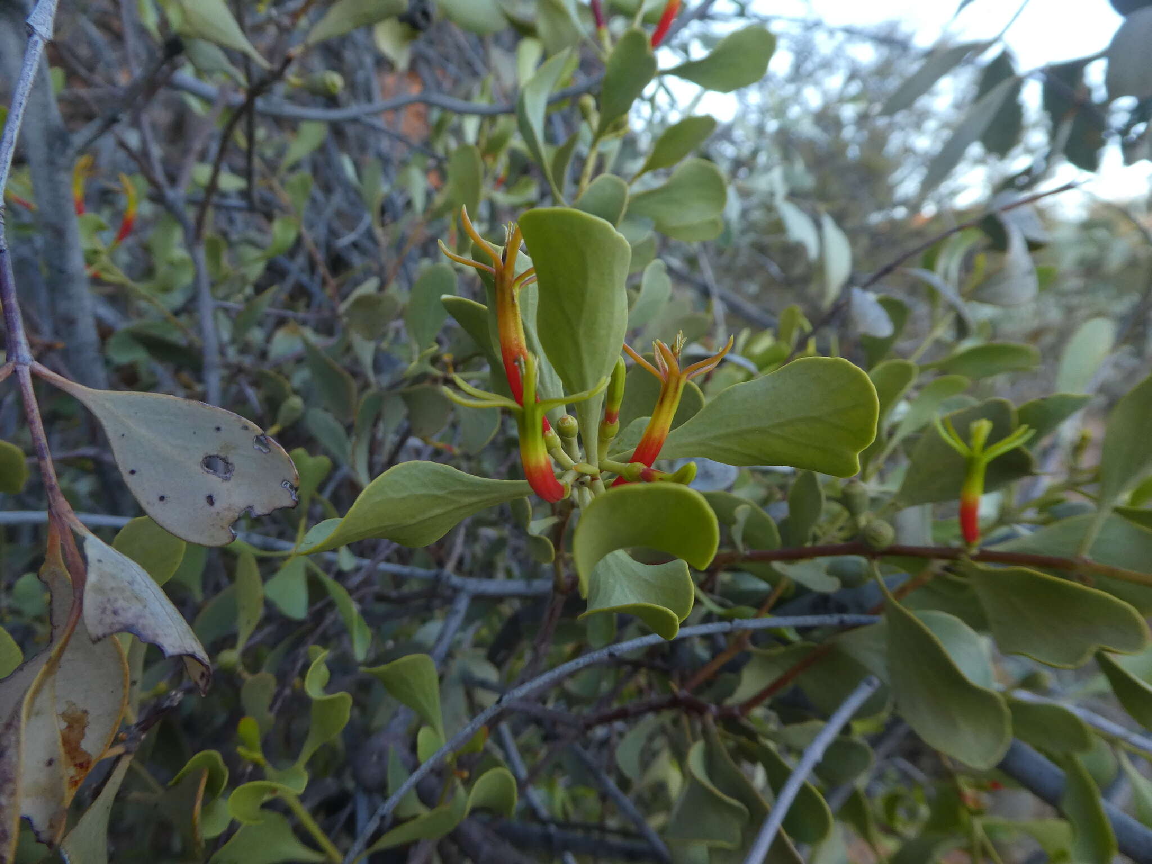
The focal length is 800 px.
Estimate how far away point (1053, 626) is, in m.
0.145
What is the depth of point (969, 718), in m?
0.152
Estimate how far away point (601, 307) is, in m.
0.107
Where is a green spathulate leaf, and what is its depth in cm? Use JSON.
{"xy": [579, 300], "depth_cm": 10.6}
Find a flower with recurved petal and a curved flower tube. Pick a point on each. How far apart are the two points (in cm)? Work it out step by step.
Flower with recurved petal: at (667, 394), depth ≈ 11.6 cm
Curved flower tube: at (505, 300), depth ≈ 11.6 cm
Offset across the image ≈ 2.7 cm
Depth offset = 11.6 - 11.6 = 0.0 cm
Total distance = √(offset across the image² + depth offset²) = √(2.7² + 0.0²) = 2.7 cm
